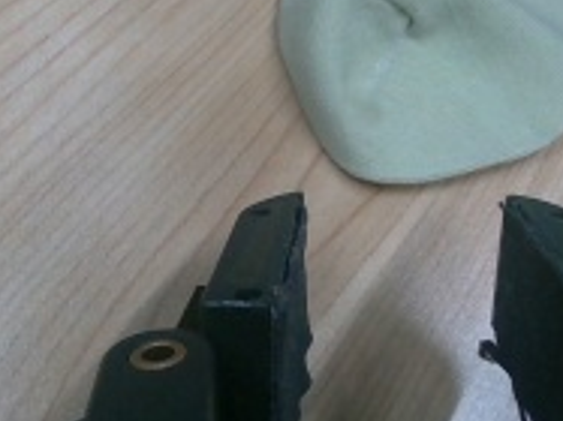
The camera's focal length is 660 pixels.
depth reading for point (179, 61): 13 centimetres
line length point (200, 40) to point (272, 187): 4 centimetres
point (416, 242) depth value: 12 centimetres
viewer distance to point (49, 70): 13 centimetres
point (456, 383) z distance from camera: 11 centimetres
